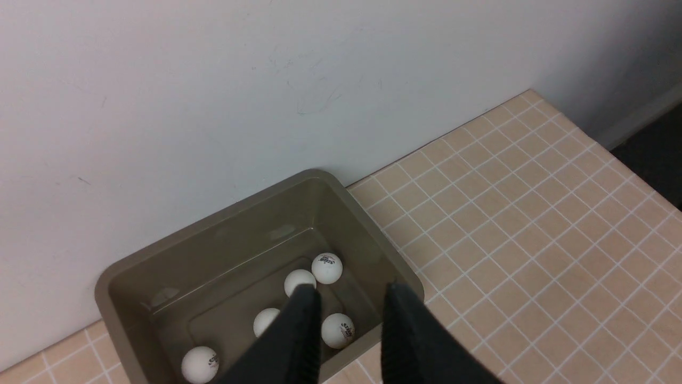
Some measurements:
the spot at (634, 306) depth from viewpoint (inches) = 25.6
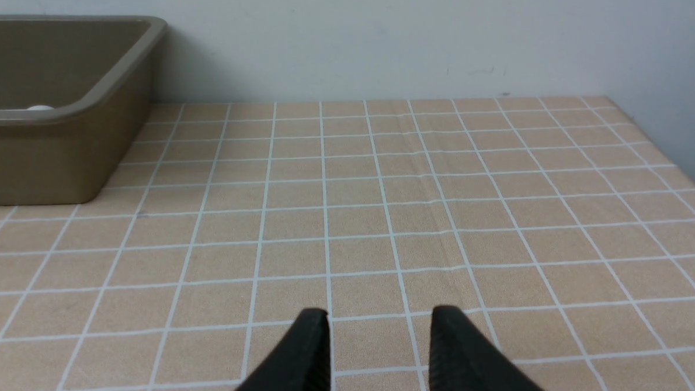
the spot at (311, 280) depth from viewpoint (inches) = 13.7
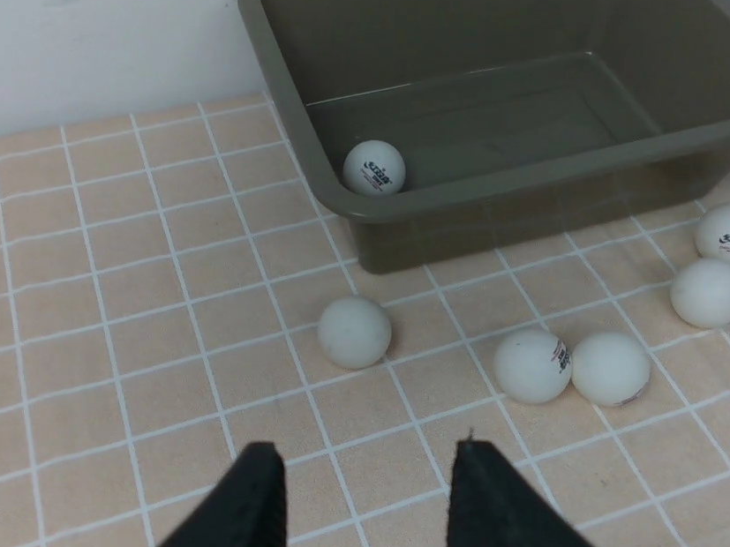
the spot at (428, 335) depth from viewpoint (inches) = 18.0
